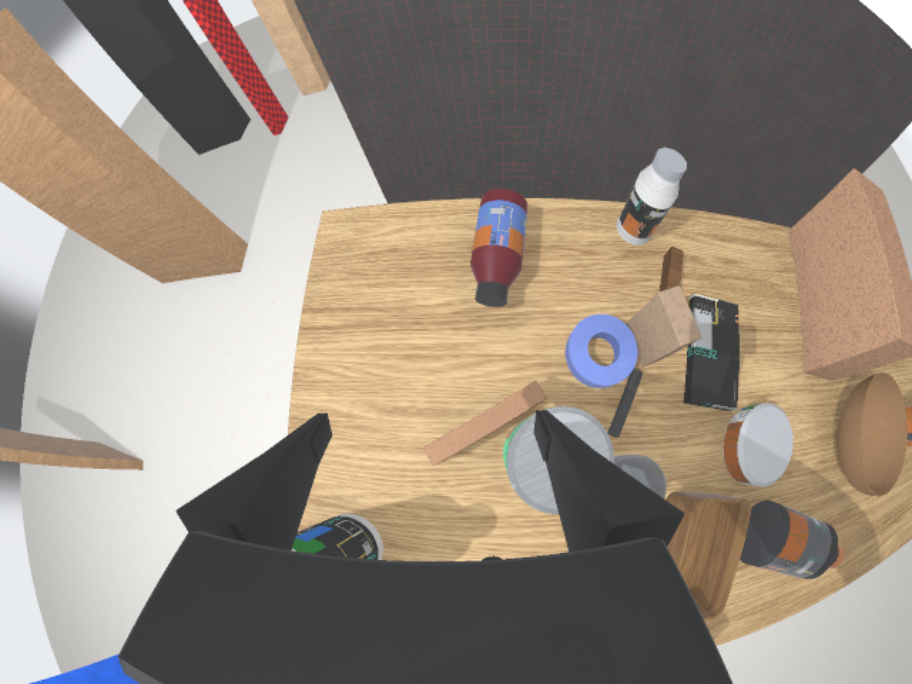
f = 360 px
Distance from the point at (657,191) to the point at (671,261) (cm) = 8
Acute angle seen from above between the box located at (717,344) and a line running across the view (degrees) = 77
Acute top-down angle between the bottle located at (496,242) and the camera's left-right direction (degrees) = 81
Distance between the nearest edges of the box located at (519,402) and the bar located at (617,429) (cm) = 7
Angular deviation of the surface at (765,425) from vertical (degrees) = 90
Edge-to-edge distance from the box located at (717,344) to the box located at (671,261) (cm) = 2
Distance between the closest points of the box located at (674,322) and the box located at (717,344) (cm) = 3
